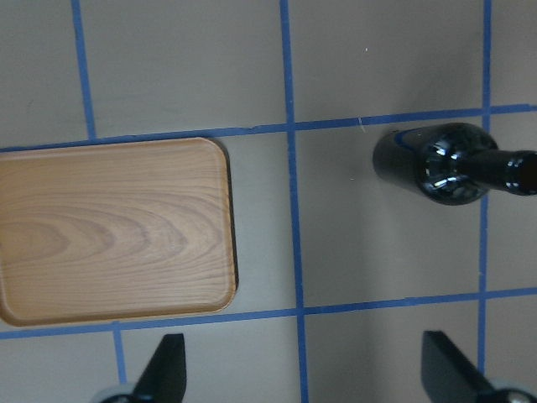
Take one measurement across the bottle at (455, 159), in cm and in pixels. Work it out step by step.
True size: about 7.1 cm
Opposite edges: (455, 122), (455, 204)
Apparent size = 204 - 122 = 82 px
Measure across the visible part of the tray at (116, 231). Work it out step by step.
True size: about 22.5 cm
Opposite edges: (106, 145), (120, 318)
Apparent size = sqrt((120 - 106)^2 + (318 - 145)^2) = 174 px
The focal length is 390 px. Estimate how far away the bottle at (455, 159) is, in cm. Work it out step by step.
Depth = focal length * true size / apparent size = 390 * 7.1 / 82 = 33.8 cm
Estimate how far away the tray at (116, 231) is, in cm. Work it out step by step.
Depth = focal length * true size / apparent size = 390 * 22.5 / 174 = 50.4 cm
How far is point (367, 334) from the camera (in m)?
0.525
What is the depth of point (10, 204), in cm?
48.7
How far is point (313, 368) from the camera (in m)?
0.530
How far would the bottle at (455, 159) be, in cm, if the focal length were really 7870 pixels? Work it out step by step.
Depth = focal length * true size / apparent size = 7870 * 7.1 / 82 = 681.4 cm
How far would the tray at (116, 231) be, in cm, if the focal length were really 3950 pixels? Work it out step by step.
Depth = focal length * true size / apparent size = 3950 * 22.5 / 174 = 510.8 cm
